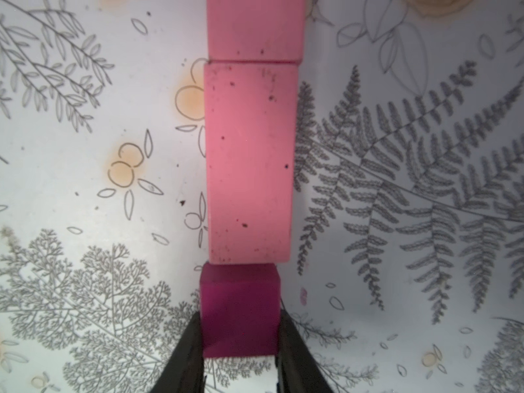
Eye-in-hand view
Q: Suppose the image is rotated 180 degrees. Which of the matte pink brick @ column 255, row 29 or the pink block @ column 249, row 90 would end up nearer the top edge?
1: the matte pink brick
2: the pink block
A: 2: the pink block
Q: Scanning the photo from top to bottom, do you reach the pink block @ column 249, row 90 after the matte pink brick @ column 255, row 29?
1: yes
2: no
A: 1: yes
